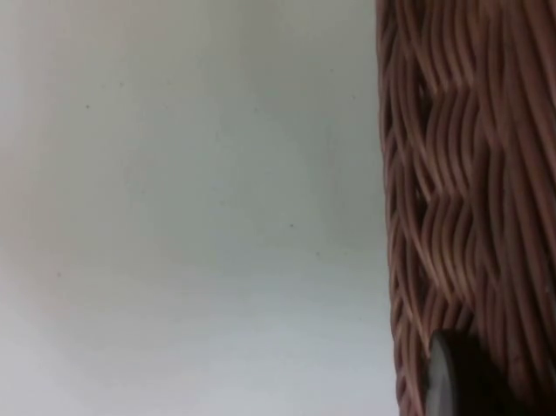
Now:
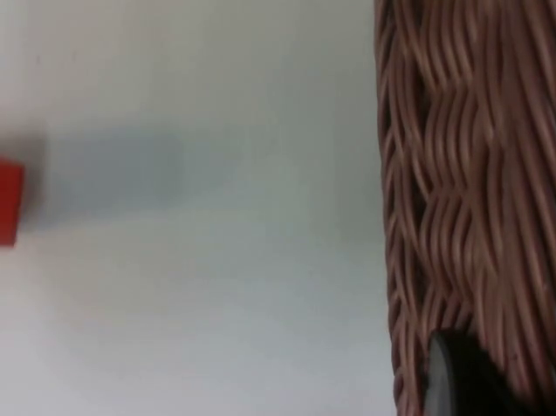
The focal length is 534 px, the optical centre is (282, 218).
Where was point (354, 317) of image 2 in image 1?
out of view
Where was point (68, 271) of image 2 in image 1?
out of view
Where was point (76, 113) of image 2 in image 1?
out of view
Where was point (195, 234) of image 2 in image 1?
out of view
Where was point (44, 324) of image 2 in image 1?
out of view
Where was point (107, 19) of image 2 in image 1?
out of view
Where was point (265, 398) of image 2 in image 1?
out of view
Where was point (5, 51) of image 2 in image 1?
out of view
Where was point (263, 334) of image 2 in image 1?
out of view
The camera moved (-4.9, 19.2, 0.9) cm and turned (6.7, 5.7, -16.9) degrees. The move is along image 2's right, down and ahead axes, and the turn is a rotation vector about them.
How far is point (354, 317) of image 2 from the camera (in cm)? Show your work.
Same point in image 1: out of view, so can't triangulate
Depth ≈ 29.3 cm
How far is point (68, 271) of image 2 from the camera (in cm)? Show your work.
Same point in image 1: out of view, so can't triangulate
Depth ≈ 21.8 cm
